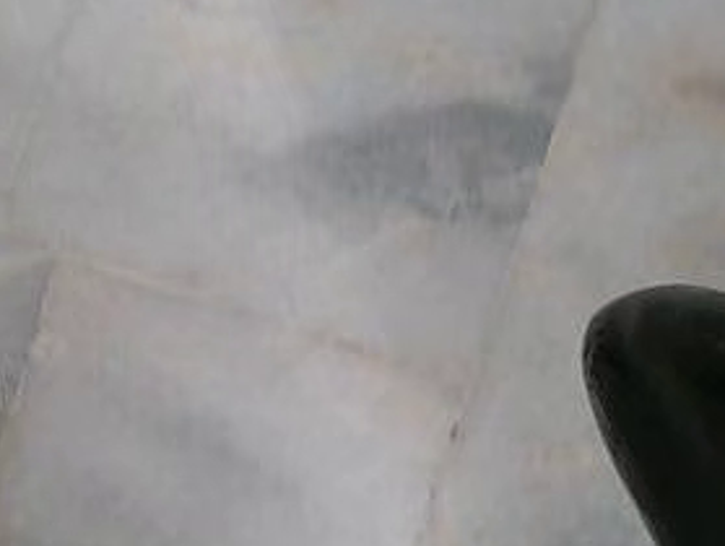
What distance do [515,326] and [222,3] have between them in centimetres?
28.0

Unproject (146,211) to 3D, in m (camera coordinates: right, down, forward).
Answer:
(-0.138, -0.039, 0.663)

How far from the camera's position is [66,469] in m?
0.626

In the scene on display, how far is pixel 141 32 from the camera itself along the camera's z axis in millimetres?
682

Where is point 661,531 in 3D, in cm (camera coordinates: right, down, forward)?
(2.6, 2.3, 9.7)

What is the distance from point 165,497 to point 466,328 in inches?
8.55

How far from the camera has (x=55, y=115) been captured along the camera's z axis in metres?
0.665

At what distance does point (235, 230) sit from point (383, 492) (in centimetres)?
19.0

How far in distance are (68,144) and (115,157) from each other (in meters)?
0.031

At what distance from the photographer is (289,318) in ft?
2.180

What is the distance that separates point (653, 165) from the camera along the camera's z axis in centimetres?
71.9

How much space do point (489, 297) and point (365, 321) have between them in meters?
0.080

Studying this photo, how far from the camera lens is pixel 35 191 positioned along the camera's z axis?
0.654 meters

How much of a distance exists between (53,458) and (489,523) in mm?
274

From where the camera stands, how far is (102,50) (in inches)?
26.63

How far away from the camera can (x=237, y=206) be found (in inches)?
26.50

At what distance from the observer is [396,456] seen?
657 mm

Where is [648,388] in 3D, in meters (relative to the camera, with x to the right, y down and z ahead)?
(0.025, 0.011, 0.098)
